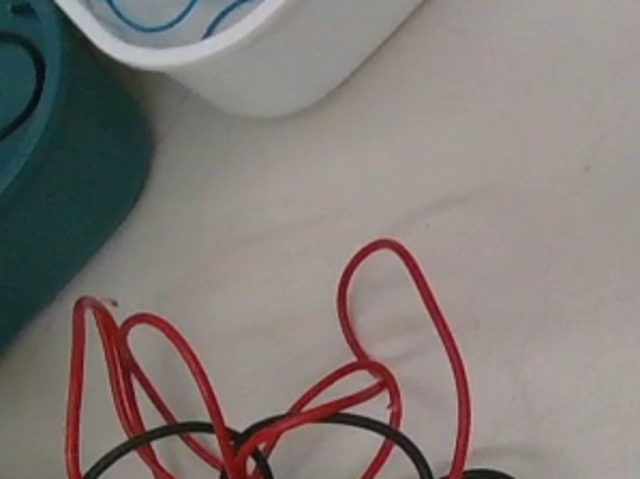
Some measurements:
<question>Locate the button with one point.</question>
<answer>I can't find the button in this picture.</answer>
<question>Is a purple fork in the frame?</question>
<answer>no</answer>
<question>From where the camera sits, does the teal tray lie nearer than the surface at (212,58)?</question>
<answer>no</answer>
